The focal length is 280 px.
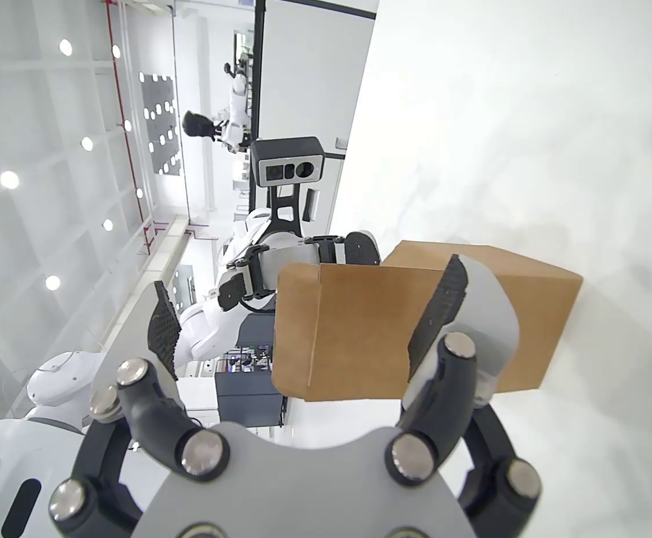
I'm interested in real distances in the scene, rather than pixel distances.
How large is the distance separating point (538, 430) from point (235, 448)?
21.4 cm

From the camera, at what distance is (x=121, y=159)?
586.7 cm

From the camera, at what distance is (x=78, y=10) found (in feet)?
13.74

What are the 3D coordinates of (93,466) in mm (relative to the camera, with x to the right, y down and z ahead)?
(-58, 49, 62)

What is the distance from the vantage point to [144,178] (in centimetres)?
638.2

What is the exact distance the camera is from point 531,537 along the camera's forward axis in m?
0.17

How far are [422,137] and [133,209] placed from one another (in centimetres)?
777.9

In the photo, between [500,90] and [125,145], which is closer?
[500,90]

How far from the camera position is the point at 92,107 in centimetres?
503.2

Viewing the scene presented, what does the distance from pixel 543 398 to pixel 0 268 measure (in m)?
5.87

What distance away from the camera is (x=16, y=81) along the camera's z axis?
11.392 feet

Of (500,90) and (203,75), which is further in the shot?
(203,75)

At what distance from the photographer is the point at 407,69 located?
14.25 inches

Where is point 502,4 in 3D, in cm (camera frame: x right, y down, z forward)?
(14.8, -21.9, 21.4)

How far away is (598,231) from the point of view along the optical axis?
6.07 inches

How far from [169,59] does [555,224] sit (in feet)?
26.08

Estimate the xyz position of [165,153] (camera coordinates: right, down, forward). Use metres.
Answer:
(-3.930, -2.770, 6.355)

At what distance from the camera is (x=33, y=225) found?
3.98 meters

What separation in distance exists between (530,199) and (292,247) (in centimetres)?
19.3

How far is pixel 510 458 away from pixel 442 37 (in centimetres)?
38.2

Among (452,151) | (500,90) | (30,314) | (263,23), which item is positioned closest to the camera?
(500,90)

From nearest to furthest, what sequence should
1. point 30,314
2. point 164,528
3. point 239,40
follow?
point 164,528 → point 30,314 → point 239,40

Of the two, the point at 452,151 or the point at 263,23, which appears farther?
the point at 263,23
